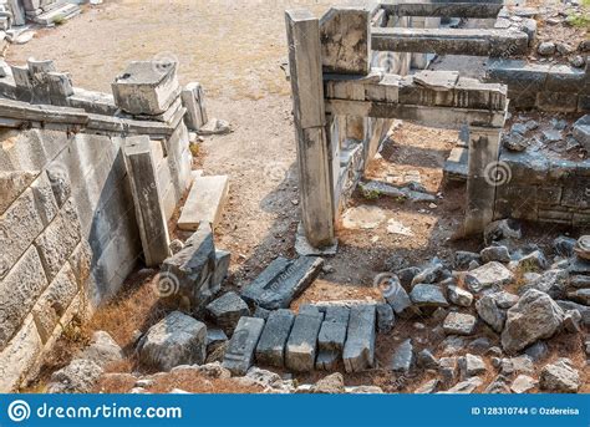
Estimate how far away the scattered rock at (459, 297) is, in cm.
815.6
